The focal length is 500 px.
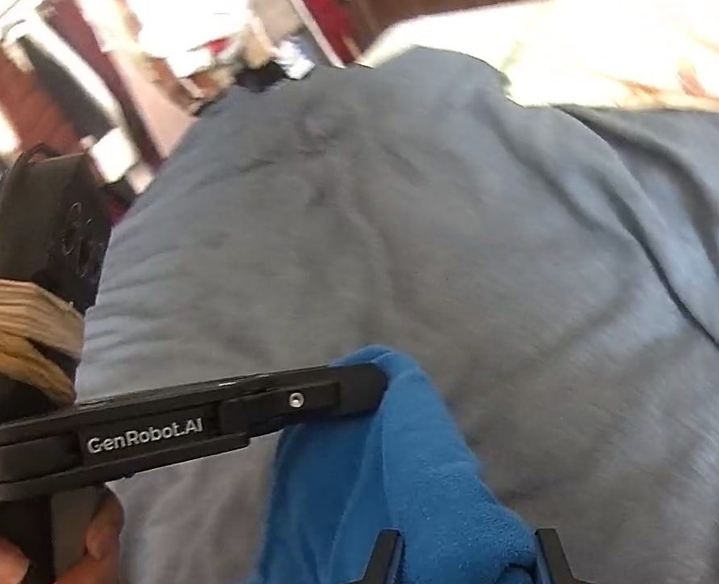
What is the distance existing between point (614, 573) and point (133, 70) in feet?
4.850

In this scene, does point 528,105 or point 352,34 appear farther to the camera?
point 352,34

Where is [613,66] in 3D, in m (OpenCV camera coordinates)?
(0.186, -0.193, 0.334)

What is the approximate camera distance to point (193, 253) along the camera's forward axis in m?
0.714

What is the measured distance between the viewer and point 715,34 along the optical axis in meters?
0.247

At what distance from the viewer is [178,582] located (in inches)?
11.24

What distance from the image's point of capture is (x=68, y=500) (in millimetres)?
122

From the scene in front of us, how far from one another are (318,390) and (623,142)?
301 mm

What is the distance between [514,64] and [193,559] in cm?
50.3

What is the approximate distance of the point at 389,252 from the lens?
0.410 m

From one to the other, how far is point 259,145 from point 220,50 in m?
0.596

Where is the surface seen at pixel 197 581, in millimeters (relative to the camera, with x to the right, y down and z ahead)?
(-117, 181, 278)

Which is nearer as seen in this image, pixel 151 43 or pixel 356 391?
pixel 356 391

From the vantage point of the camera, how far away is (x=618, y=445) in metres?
0.199

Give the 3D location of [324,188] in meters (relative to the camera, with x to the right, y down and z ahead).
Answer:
(-0.043, -0.122, 0.576)

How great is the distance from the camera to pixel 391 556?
9.6 centimetres

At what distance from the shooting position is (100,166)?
1.197m

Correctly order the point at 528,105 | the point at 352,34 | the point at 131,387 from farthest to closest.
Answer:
1. the point at 352,34
2. the point at 131,387
3. the point at 528,105

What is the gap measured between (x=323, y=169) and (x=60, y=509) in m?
0.542

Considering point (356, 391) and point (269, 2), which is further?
point (269, 2)

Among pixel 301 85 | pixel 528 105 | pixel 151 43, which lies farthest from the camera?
pixel 151 43

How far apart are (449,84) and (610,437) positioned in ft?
1.438

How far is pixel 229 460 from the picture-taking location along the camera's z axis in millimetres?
344
